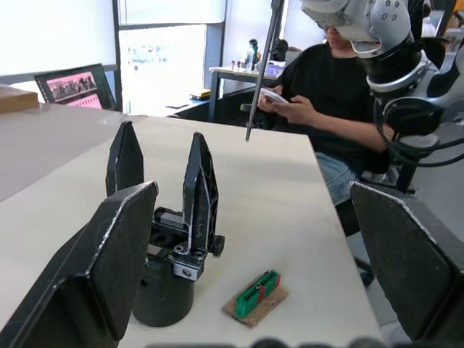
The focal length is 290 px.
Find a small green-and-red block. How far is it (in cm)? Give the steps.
Location: (268, 282)
Edges: (236, 312), (277, 272)
Size in the image = sqrt((277 - 236)**2 + (312 - 272)**2) = 57 px
Physical size ~ 4.7 cm
Distance = focal length * physical size / size in the image = 290 * 4.7 / 57 = 23.9 cm
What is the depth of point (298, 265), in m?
0.273
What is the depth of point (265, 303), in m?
0.229
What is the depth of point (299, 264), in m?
0.274
